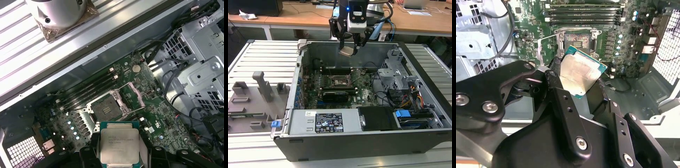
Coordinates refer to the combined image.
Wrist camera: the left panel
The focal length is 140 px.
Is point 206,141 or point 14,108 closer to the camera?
point 14,108

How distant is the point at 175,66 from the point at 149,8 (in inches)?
6.84

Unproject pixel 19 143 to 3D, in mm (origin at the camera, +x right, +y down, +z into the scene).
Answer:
(-172, 108, 258)

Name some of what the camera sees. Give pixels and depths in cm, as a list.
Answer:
- cpu cover (135,95): 33.8 cm

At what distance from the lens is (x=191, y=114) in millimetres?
320

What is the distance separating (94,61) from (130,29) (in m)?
0.090

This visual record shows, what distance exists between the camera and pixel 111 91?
1.108 ft

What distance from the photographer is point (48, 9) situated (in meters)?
0.305

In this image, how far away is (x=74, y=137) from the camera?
334mm

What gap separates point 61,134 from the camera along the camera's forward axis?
33.5 centimetres

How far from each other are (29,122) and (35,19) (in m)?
0.251

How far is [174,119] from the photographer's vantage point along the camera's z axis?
0.333 meters

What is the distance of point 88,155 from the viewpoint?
0.337ft

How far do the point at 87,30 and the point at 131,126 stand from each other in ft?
1.000

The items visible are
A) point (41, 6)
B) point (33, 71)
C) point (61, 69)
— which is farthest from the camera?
point (33, 71)

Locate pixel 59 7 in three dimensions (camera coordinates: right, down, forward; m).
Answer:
(-0.115, -0.174, 0.306)

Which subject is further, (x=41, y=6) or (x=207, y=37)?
(x=41, y=6)

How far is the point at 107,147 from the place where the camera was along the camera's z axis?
0.498 feet
